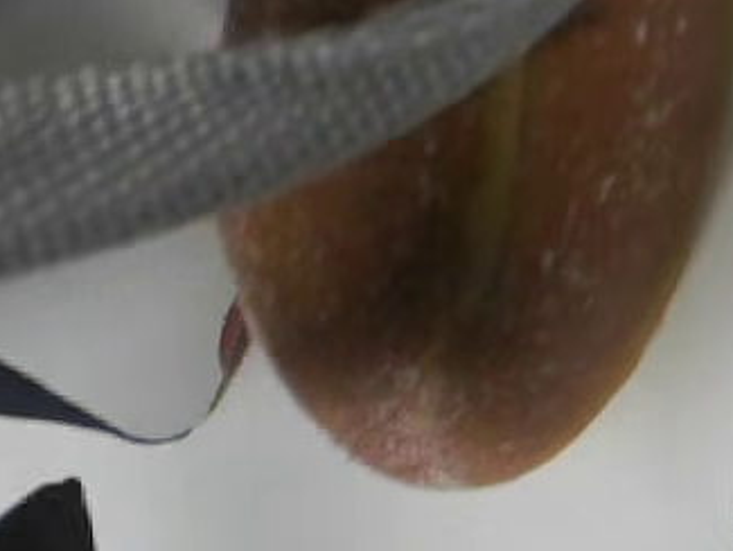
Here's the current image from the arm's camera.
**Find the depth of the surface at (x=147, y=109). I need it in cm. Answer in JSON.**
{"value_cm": 10}

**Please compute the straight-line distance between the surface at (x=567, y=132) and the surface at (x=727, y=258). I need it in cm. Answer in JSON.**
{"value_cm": 6}

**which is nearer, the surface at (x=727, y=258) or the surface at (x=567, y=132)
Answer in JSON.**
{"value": "surface at (x=567, y=132)"}

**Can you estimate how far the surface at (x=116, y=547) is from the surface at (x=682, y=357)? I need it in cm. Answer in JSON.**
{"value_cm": 16}

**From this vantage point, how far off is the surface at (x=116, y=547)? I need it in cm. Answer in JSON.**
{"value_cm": 28}

